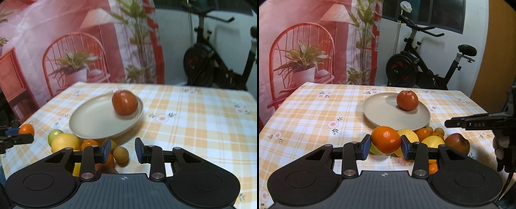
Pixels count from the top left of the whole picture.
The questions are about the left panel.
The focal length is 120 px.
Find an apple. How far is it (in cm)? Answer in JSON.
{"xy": [124, 102], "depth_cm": 27.8}
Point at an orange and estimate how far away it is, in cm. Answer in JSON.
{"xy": [26, 128], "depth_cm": 17.3}
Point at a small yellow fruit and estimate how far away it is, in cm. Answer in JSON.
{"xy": [120, 154], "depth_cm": 18.7}
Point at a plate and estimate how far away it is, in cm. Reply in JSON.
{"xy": [89, 122], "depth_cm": 31.2}
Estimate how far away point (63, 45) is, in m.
0.564
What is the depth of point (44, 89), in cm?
62.9
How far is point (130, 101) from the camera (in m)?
0.277
